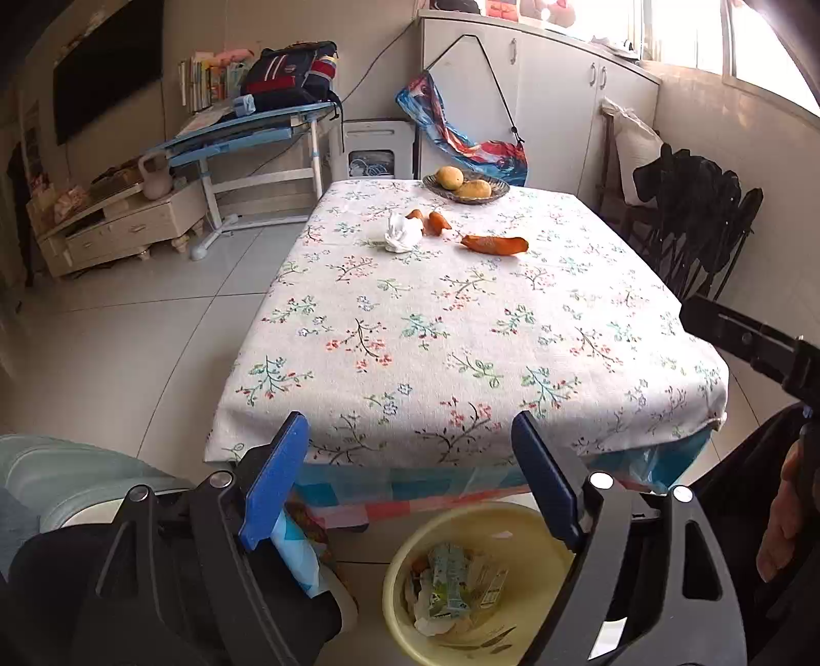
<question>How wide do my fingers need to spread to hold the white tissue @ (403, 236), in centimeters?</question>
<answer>4.0 cm</answer>
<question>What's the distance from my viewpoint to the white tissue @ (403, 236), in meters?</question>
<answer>0.346 m</answer>
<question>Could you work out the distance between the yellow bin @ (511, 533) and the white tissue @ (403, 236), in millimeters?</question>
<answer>397 mm</answer>
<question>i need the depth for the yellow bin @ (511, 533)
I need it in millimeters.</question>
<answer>339 mm</answer>
